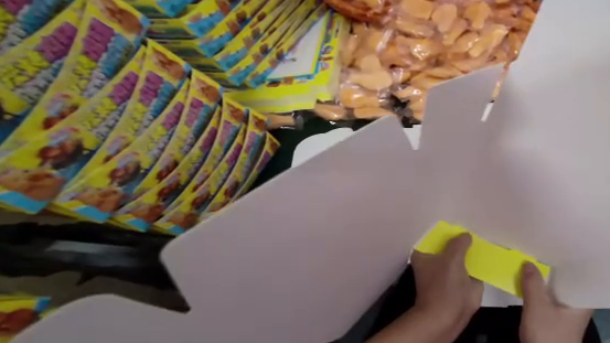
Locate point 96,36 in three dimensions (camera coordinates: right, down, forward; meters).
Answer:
(-0.132, -0.122, 0.327)

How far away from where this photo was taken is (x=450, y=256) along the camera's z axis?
287 millimetres

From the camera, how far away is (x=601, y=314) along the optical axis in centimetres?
72.4

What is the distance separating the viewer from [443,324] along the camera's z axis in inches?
10.59

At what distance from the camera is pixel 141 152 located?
1.231 ft

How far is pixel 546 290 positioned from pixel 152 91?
16.11 inches

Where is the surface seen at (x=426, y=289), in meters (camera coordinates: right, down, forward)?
(0.102, 0.139, 0.289)

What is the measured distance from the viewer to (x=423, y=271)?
29.8 cm

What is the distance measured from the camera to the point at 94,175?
0.353 metres

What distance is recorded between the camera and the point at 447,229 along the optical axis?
319 millimetres

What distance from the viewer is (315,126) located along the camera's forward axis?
22.50 inches

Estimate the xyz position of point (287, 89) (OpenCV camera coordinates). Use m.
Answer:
(-0.018, -0.152, 0.559)

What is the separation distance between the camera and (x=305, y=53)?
2.009 feet
